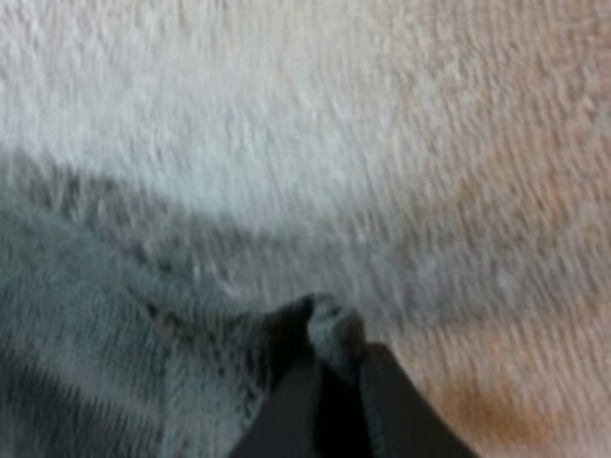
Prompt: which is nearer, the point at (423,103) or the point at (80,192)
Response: I'd say the point at (423,103).

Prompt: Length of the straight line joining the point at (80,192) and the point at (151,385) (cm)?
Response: Best guess: 5.4 cm.

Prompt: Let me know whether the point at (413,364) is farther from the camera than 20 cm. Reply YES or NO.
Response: NO

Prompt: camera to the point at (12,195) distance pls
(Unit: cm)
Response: I'd estimate 15.5 cm.

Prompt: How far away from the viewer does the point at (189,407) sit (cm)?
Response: 14.8 cm or so.

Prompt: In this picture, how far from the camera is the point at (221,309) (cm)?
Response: It's 14.0 cm away.

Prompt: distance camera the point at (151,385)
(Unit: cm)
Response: Maybe 15.2 cm.

